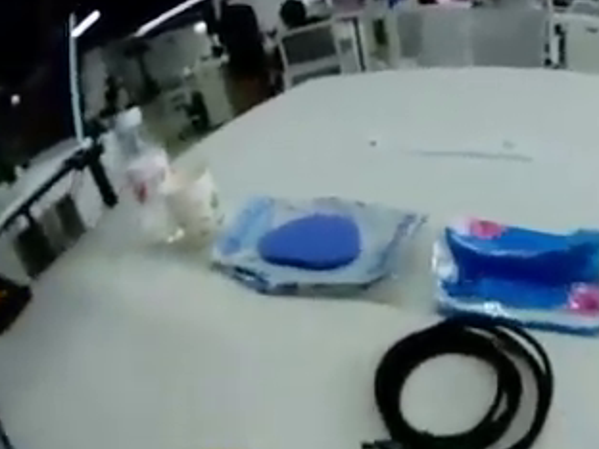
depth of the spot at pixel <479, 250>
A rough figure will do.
Approx. 28 centimeters.
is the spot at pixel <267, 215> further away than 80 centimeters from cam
Nope.
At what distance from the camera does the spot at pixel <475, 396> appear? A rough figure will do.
Approx. 21 centimeters.
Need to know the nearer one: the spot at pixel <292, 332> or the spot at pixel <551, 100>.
The spot at pixel <292, 332>.
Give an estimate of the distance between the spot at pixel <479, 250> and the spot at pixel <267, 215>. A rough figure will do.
Approx. 24 centimeters.
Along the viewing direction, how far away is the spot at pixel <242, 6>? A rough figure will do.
Approx. 314 centimeters.
